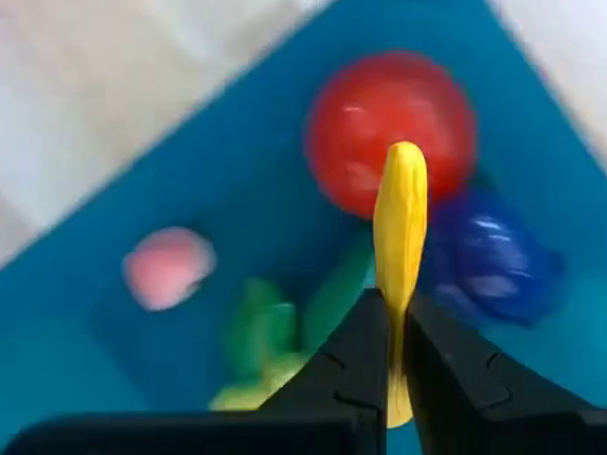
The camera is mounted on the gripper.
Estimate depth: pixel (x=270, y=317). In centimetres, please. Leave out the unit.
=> 16
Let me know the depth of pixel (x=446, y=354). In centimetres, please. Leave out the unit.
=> 7
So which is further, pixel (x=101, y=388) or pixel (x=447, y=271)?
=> pixel (x=101, y=388)
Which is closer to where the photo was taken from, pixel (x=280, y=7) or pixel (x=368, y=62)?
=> pixel (x=368, y=62)
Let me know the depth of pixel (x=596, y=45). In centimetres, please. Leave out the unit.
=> 16
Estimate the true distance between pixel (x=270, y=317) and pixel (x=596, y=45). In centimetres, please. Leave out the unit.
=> 16
